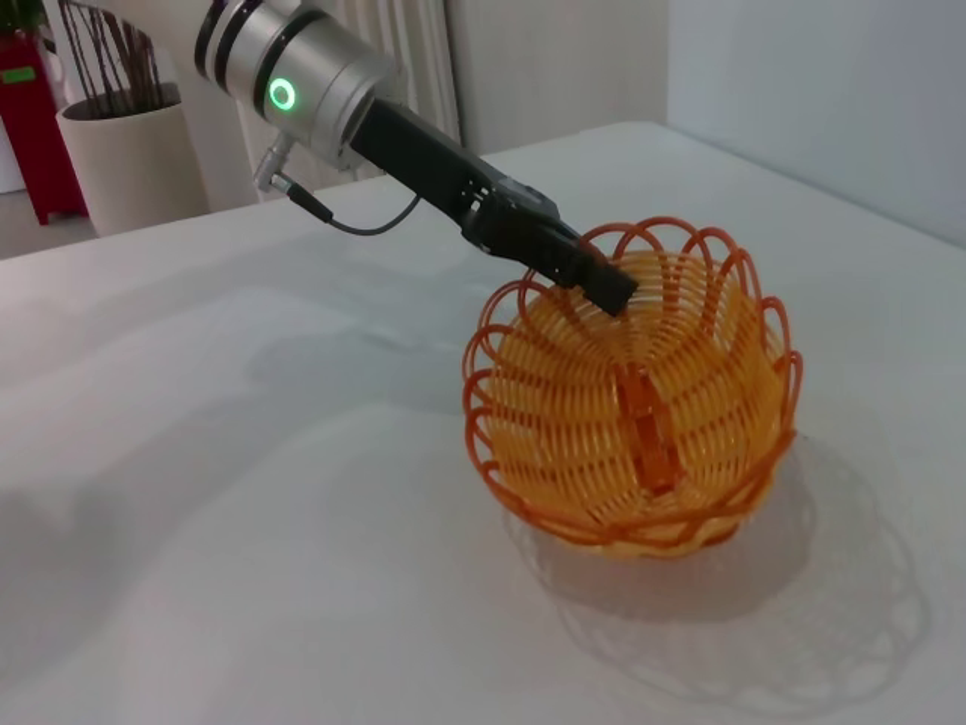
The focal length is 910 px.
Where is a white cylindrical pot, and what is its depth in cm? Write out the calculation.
Location: (136, 162)
Opposite edges: (77, 176), (190, 144)
Size in the image = sqrt((190 - 77)^2 + (176 - 144)^2) = 117 px
Real size: about 24.1 cm
Depth = focal length * real size / size in the image = 910 * 24.1 / 117 = 187.4 cm
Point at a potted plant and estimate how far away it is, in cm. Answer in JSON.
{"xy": [126, 135], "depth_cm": 193.0}
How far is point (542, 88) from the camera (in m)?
1.806
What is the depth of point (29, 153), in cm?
277.0
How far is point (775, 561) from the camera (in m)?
0.351
